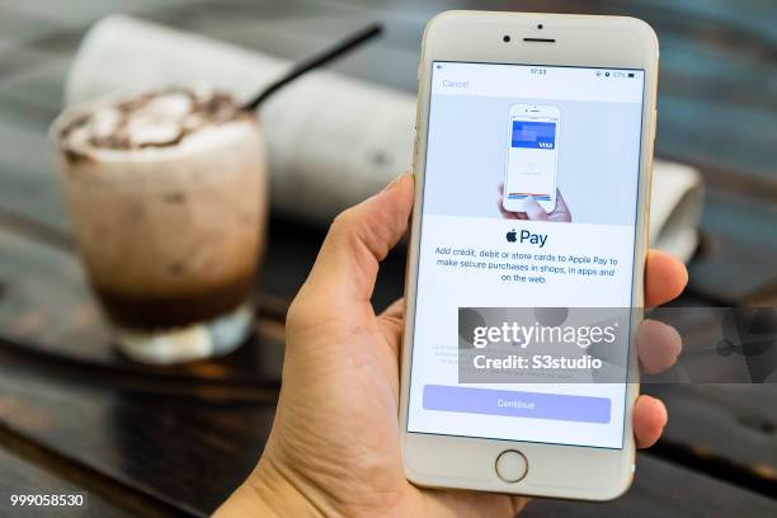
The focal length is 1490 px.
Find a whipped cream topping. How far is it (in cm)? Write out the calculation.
Location: (149, 121)
Edges: (60, 139), (236, 103)
Size in the image = sqrt((236 - 60)^2 + (139 - 103)^2) = 180 px
Actual size: about 7.1 cm
Distance = focal length * actual size / size in the image = 1490 * 7.1 / 180 = 58.8 cm
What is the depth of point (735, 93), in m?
0.80
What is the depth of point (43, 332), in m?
0.61
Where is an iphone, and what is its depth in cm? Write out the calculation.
Location: (526, 271)
Edges: (514, 491), (541, 15)
Size in the image = sqrt((541 - 514)^2 + (491 - 15)^2) = 477 px
Actual size: about 16.3 cm
Distance = focal length * actual size / size in the image = 1490 * 16.3 / 477 = 50.9 cm
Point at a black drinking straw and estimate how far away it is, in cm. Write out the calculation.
Location: (316, 62)
Edges: (243, 107), (381, 24)
Size in the image = sqrt((381 - 243)^2 + (107 - 24)^2) = 161 px
Actual size: about 6.4 cm
Distance = focal length * actual size / size in the image = 1490 * 6.4 / 161 = 59.2 cm
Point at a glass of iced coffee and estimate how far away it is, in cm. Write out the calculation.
Location: (168, 217)
Edges: (145, 93), (193, 359)
Size in the image = sqrt((193 - 145)^2 + (359 - 93)^2) = 270 px
Actual size: about 10.6 cm
Distance = focal length * actual size / size in the image = 1490 * 10.6 / 270 = 58.5 cm
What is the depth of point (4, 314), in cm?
61.9
